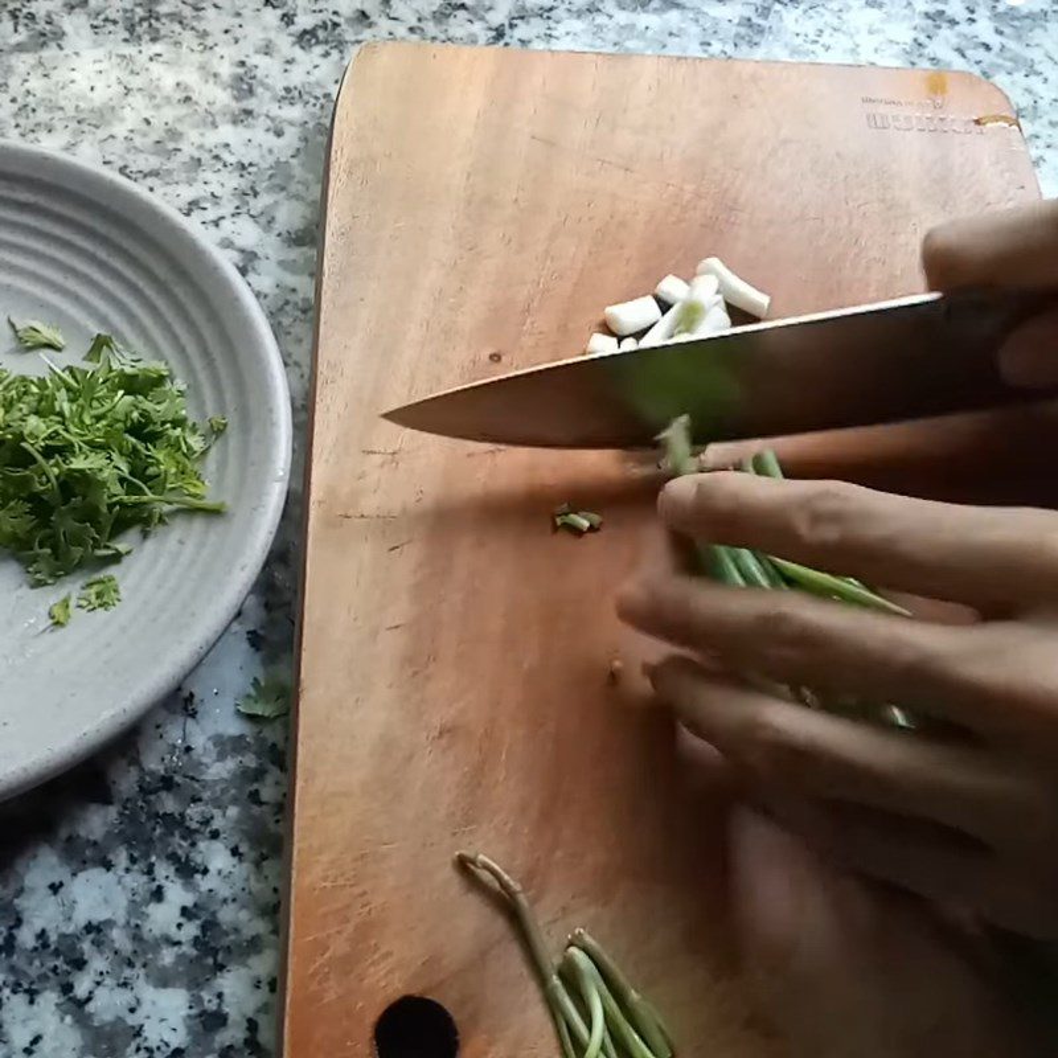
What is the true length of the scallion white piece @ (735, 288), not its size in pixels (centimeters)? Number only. 3.0
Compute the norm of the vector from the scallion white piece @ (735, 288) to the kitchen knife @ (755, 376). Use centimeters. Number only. 6.8
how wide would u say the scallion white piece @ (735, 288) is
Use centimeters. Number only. 1.0
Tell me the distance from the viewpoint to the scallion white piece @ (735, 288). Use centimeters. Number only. 74.4
